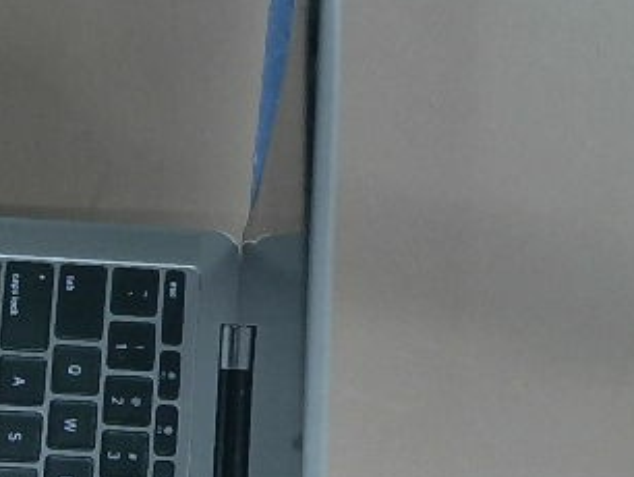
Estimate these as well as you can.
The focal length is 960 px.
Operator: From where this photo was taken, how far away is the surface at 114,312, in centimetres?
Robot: Around 35 centimetres.
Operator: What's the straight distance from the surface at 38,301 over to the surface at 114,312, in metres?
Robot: 0.03 metres or so.
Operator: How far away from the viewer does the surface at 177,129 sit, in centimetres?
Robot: That's 37 centimetres.
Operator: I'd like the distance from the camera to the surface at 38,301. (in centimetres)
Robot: 34 centimetres from the camera.
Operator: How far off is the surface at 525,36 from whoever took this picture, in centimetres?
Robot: It's about 42 centimetres away.
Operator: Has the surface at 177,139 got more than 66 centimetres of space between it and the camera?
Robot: nope
